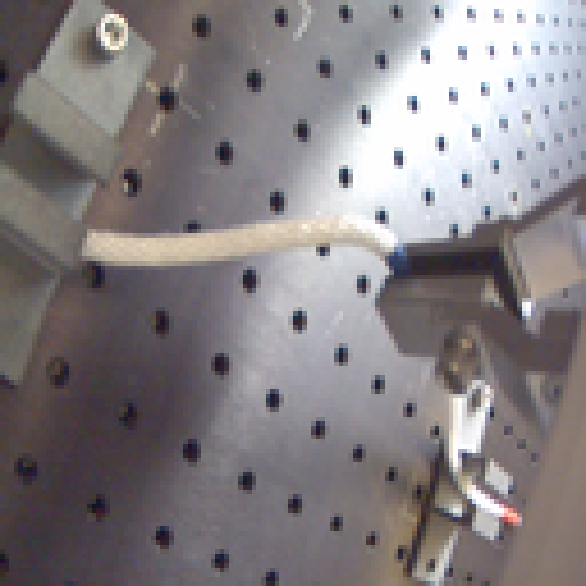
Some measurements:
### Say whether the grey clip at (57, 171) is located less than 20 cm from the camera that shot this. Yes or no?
Yes.

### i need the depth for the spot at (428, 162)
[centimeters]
22.6 cm.

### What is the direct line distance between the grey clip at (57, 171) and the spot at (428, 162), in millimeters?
169 mm.

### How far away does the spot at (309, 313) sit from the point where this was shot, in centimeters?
18.5 cm.

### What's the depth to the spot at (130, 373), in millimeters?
144 mm.

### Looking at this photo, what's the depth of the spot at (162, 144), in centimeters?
14.8 cm.

